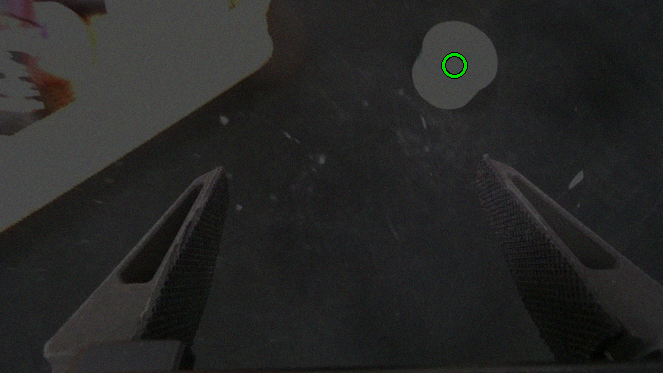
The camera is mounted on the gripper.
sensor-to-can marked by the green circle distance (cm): 27.9
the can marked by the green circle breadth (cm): 6.4
